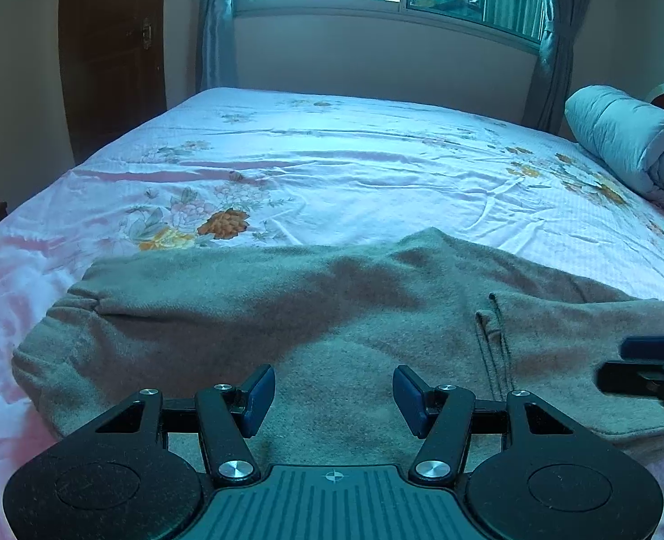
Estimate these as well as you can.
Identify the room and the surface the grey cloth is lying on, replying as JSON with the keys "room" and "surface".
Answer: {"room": "bedroom", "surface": "bed with a floral sheet"}
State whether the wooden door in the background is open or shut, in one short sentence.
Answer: The wooden door looks shut.
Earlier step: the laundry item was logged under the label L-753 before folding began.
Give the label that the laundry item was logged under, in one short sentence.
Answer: The laundry item was logged under the label L-753.
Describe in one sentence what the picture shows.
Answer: A black robotic gripper is in front of a grey garment or cloth lying on a bed with a floral sheet, with a door, curtains and a window in the background.
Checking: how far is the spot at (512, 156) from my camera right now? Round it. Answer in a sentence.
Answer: The distance from the camera to the spot at (512, 156) is 67 cm.
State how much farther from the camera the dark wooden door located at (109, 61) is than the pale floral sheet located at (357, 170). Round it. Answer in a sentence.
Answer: Depth-wise, the dark wooden door located at (109, 61) exceeds the pale floral sheet located at (357, 170) by 87 cm.
